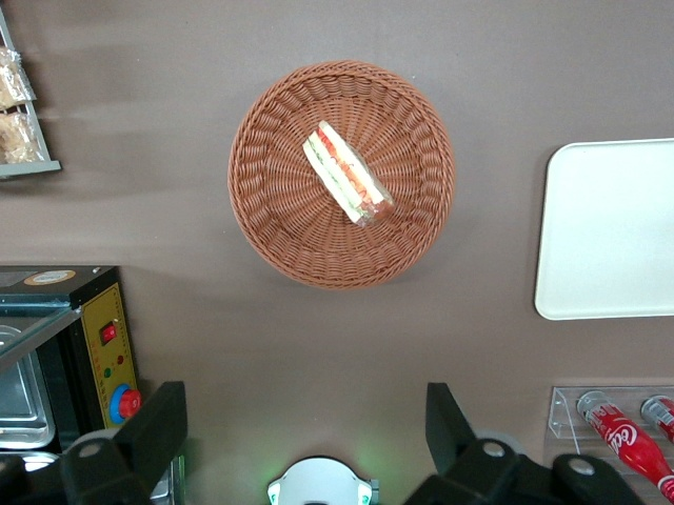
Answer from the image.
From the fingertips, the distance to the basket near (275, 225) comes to 44 centimeters.
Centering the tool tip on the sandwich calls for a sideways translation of 2 centimeters to the right.
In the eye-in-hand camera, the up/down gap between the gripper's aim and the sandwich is 9 centimeters up.
